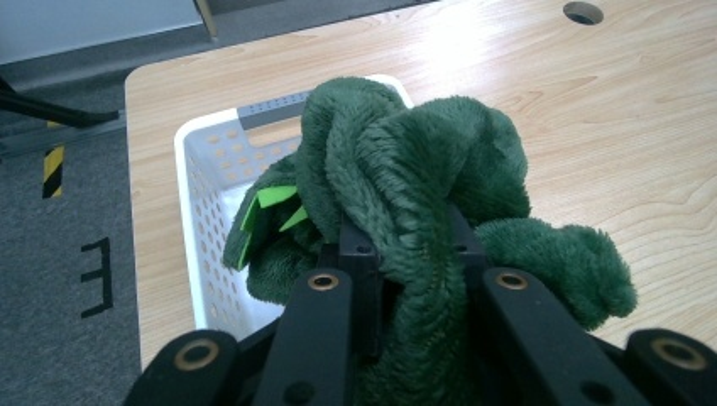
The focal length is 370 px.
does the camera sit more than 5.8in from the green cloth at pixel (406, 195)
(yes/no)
No
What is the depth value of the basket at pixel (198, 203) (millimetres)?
248mm
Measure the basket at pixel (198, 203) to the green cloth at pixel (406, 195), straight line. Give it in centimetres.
20.6cm
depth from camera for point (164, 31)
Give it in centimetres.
130.8cm
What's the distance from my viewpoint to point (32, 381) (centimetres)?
79.3cm
